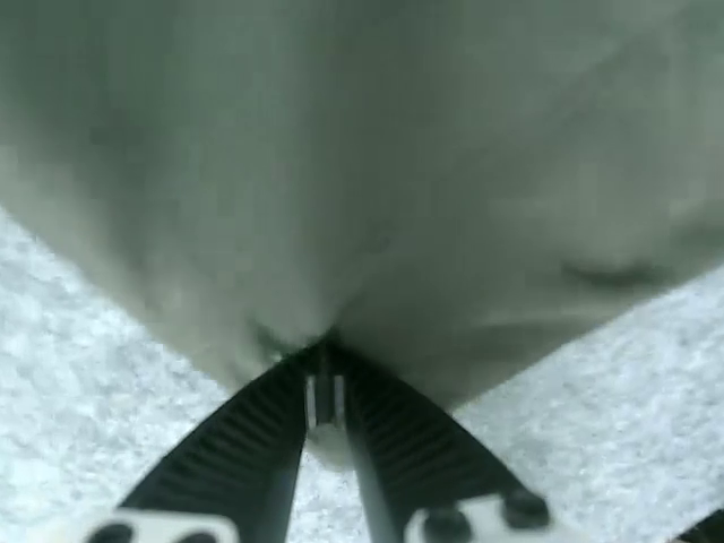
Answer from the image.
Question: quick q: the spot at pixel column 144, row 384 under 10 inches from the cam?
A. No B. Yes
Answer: B.

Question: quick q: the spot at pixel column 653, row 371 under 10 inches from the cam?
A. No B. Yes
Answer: B.

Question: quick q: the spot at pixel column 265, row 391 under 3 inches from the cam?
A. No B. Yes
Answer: A.

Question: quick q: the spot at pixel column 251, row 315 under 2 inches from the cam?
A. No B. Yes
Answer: A.

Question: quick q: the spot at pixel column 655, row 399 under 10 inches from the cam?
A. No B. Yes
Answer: B.

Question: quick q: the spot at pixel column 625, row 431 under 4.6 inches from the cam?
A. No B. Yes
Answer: A.

